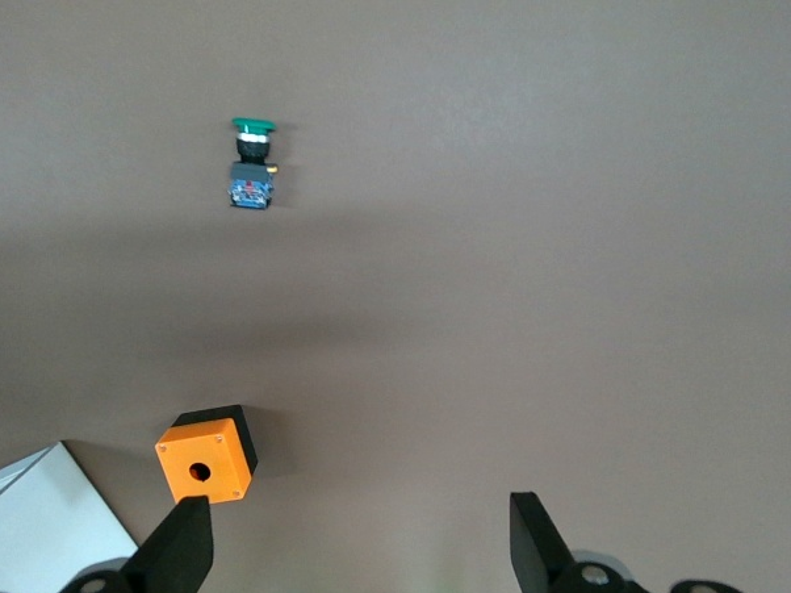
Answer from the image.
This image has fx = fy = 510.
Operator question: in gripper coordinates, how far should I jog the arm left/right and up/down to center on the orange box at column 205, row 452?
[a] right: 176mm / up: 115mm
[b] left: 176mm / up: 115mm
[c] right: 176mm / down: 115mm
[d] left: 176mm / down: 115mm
d
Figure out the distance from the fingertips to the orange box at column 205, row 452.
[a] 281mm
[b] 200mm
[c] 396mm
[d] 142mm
c
